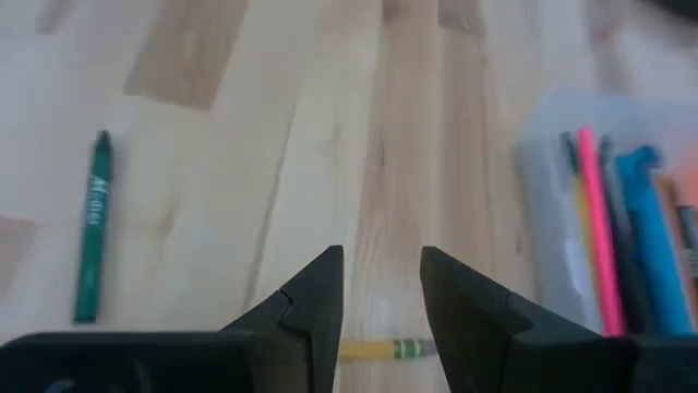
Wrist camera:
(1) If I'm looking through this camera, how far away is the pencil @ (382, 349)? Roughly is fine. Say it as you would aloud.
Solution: sixteen centimetres
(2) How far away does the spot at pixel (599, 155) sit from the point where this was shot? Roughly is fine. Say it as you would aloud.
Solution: twenty-two centimetres
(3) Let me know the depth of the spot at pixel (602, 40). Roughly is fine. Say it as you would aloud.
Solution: twenty-nine centimetres
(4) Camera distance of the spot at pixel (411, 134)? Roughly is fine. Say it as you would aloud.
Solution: twenty-one centimetres
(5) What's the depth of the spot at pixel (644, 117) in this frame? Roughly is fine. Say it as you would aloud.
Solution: twenty-three centimetres
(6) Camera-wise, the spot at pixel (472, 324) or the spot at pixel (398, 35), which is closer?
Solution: the spot at pixel (472, 324)
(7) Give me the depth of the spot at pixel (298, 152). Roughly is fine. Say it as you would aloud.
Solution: nineteen centimetres
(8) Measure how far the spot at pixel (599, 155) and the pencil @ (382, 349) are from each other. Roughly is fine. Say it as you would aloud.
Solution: nineteen centimetres
